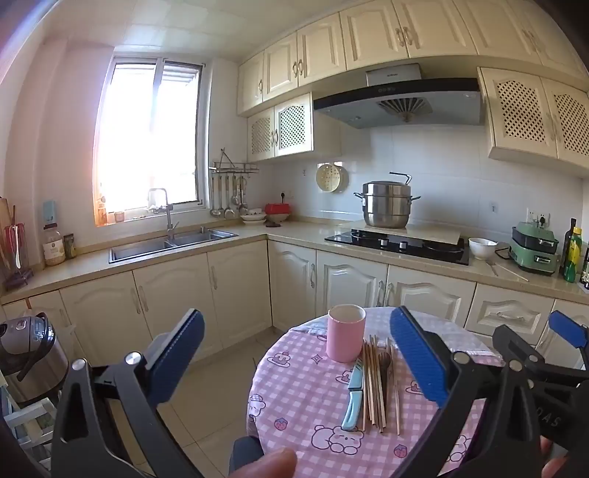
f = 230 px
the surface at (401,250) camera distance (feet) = 3.3
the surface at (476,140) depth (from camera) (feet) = 3.0
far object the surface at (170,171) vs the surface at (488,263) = surface at (170,171)
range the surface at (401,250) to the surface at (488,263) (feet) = 1.5
